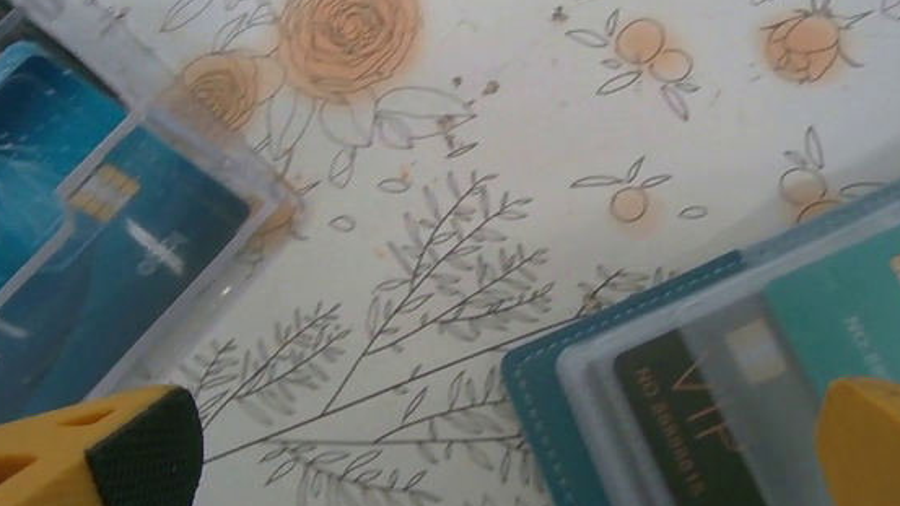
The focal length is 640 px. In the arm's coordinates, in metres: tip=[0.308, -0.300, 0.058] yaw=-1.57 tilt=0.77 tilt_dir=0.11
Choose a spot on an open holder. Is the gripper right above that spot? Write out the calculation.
Open holder: at (536, 396)
Going straight down, the gripper lands at: (531, 407)
Offset right in the picture ~ 0.001 m
Offset up in the picture ~ 0.002 m
Picture right, in the arm's axes = (cos(yaw), sin(yaw)) = (cos(-1.57), sin(-1.57)) = (0.001, -1.000)
Picture up, in the arm's axes = (-sin(yaw), cos(yaw)) = (1.000, 0.001)
Move = offset right * picture right + offset up * picture up = 0.001 * (0.001, -1.000) + 0.002 * (1.000, 0.001) = (0.002, -0.001) m
Target = tip + move = (0.308, -0.300) + (0.002, -0.001) = (0.310, -0.301) m
Distance to move = sqrt(0.002**2 + (-0.001)**2) = 0.002 m
Lined up (within 0.02 m)? 0.002 < 0.02, so yes
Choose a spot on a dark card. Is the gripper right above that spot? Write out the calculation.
Dark card: at (682, 412)
Going straight down, the gripper lands at: (531, 407)
Offset right in the picture ~ 0.030 m
Offset up in the picture ~ -0.001 m
Picture right, in the arm's axes = (cos(yaw), sin(yaw)) = (cos(-1.57), sin(-1.57)) = (0.001, -1.000)
Picture up, in the arm's axes = (-sin(yaw), cos(yaw)) = (1.000, 0.001)
Move = offset right * picture right + offset up * picture up = 0.030 * (0.001, -1.000) + (-0.001) * (1.000, 0.001) = (-0.001, -0.030) m
Target = tip + move = (0.308, -0.300) + (-0.001, -0.030) = (0.307, -0.330) m
Distance to move = sqrt((-0.001)**2 + (-0.030)**2) = 0.030 m
Lined up (within 0.02 m)? 0.030 >= 0.02, so no
